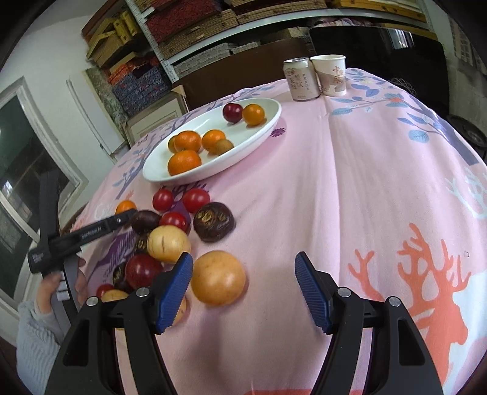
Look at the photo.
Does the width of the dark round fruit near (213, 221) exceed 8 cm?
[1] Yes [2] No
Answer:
2
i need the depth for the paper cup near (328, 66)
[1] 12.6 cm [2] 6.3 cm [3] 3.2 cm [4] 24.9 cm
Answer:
4
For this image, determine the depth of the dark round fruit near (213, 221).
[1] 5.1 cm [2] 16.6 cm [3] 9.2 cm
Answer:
2
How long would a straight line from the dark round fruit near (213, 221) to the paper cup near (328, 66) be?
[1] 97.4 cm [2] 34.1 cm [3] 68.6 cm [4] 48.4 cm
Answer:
2
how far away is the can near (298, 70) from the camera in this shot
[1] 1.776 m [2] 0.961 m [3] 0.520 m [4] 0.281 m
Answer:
4
